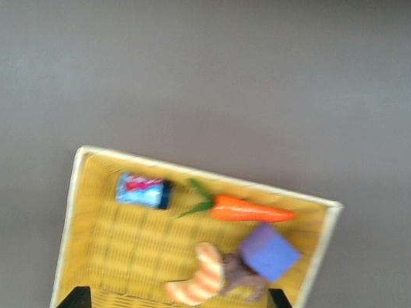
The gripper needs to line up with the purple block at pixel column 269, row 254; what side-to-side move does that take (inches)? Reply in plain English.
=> With respect to the gripper tips, the lateral displacement of the purple block at pixel column 269, row 254 is 4.6 inches right.
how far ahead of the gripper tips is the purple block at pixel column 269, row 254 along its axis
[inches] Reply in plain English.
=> In the gripper's forward direction, the gap from the tips to the purple block at pixel column 269, row 254 measures 11.1 inches.
